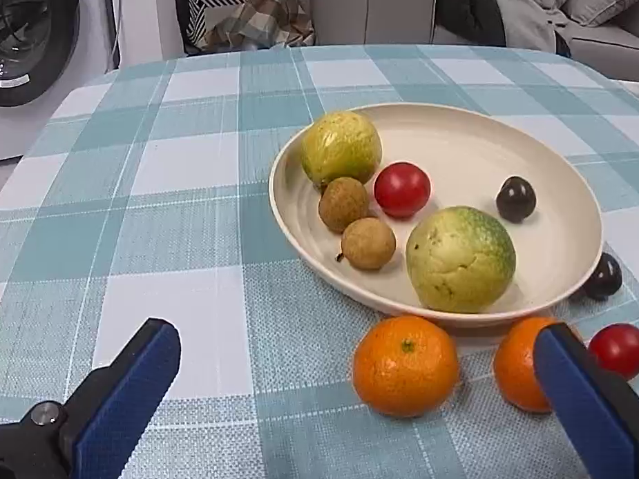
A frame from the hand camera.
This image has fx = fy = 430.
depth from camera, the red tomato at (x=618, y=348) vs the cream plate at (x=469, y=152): closer
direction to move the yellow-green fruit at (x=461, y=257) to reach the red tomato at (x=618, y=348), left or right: right
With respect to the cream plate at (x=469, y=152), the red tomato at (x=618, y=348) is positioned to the right in the frame.
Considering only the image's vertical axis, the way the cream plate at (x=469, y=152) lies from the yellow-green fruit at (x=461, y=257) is up.
